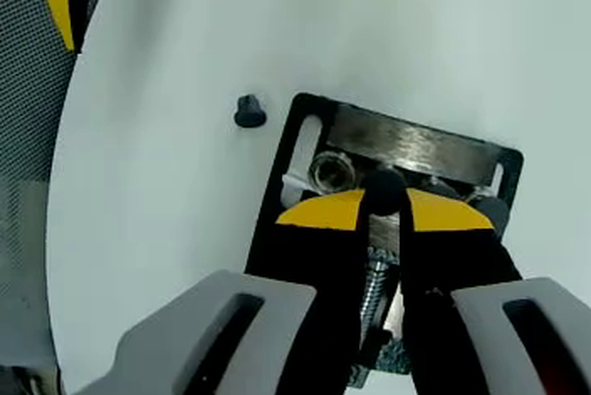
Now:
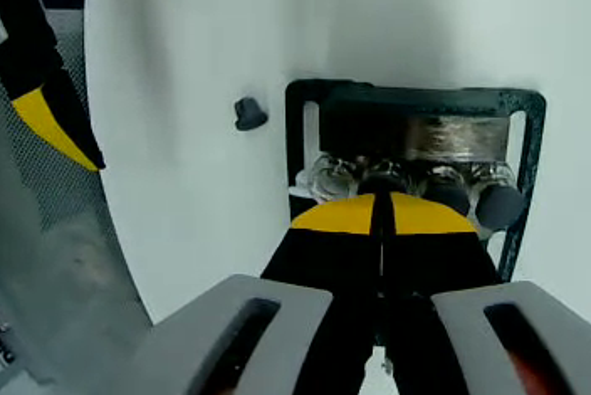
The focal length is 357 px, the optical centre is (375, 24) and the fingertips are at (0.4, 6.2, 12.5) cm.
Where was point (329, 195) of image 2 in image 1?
[324, 191]
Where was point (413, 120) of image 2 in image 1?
[414, 133]
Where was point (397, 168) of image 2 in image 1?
[398, 171]
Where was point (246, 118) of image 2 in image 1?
[247, 112]
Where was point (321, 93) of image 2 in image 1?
[327, 108]
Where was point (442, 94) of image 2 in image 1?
[436, 129]
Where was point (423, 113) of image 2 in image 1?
[426, 128]
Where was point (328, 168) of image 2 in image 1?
[328, 164]
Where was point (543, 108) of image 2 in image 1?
[519, 165]
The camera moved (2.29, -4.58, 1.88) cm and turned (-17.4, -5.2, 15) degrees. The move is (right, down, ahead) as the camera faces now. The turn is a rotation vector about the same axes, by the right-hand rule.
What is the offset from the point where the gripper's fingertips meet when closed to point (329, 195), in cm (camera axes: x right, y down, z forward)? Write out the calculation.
In image 1: (324, 191)
Lens distortion: large, but it mostly cancels out here
With the camera's turn undone = (324, 191) rotated by (17.4, 5.2, -15) degrees = (387, 75)
Parallax in y = 75 - 195 = -120 px
Pixels from centre = 75 - 24 = 51 px
Depth = (focal length * move down - pixels from centre * move ahead) / parallax = (357 * (-4.58) - 51 * 1.88) / (-120) = (-1635.06 - 95.88) / (-120) = -1730.94 / (-120) = 14.4 cm
Right of the camera ~ -2.0 cm
Down from the camera ~ 7.5 cm
Offset = (right, down, depth) - fingertips = (-2.0, 7.5, 14.4) - (0.4, 6.2, 12.5) = (-2.4, 1.3, 1.9) cm
Between the fingers? no
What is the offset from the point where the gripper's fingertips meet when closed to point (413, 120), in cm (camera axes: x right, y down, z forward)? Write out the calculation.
In image 1: (414, 133)
Lens distortion: small
With the camera's turn undone = (414, 133) rotated by (17.4, 5.2, -15) degrees = (457, 6)
Parallax in y = 6 - 120 = -114 px
Pixels from centre = 6 - 24 = -18 px
Depth = (focal length * move down - pixels from centre * move ahead) / parallax = (357 * (-4.58) - (-18) * 1.88) / (-114) = (-1635.06 - (-33.84)) / (-114) = -1601.22 / (-114) = 14.0 cm
Right of the camera = (x - centre x) * depth / focal length = (413 - 375) * 14.0 / 357 = 1.5 cm
Down from the camera = (y - centre y) * depth / focal length = (120 - 24) * 14.0 / 357 = 3.8 cm
Offset = (right, down, depth) - fingertips = (1.5, 3.8, 14.0) - (0.4, 6.2, 12.5) = (1.1, -2.4, 1.5) cm
Between the fingers? no
